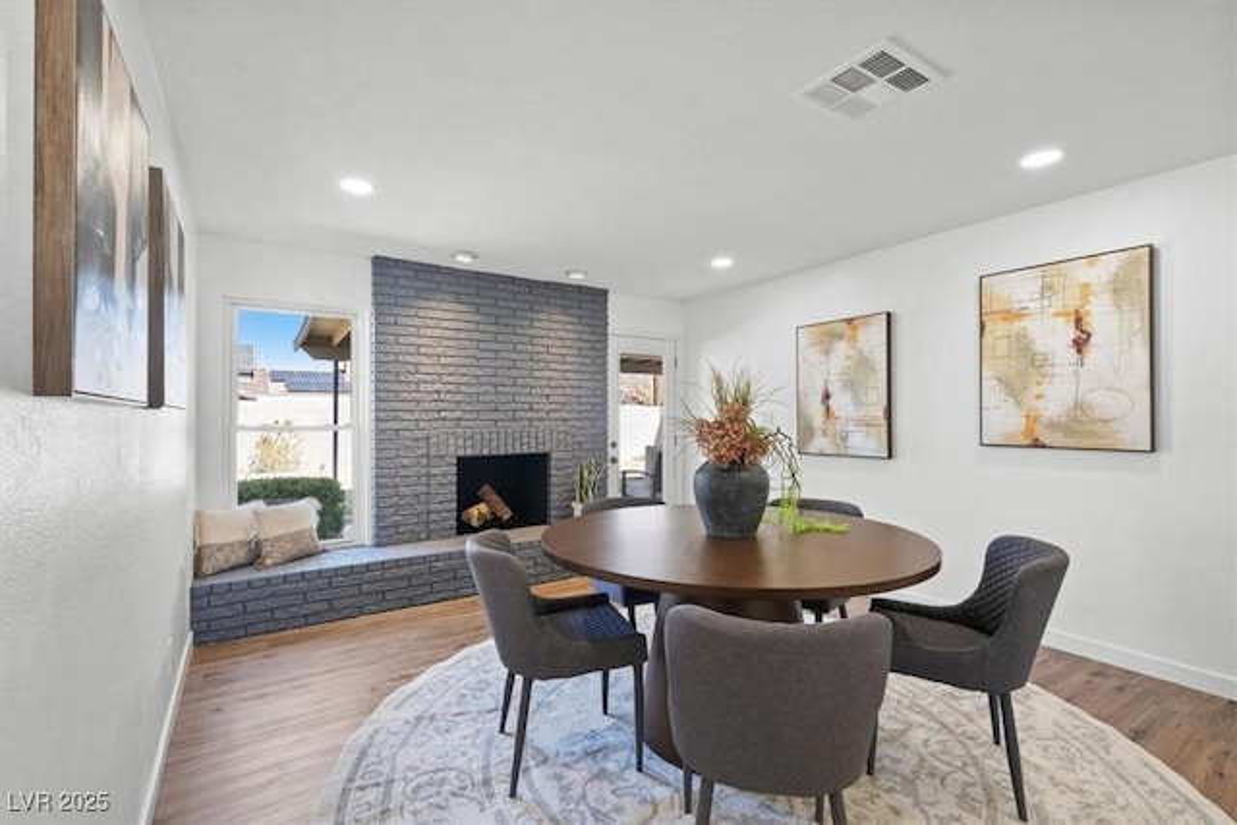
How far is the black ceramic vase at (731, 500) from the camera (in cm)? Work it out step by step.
Endpoints: (731, 466), (731, 539)
True span: about 27.6 cm
Apparent span = 539 - 466 = 73 px
Focal length: about 600 px
Depth = focal length * true span / apparent span = 600 * 27.6 / 73 = 226.8 cm
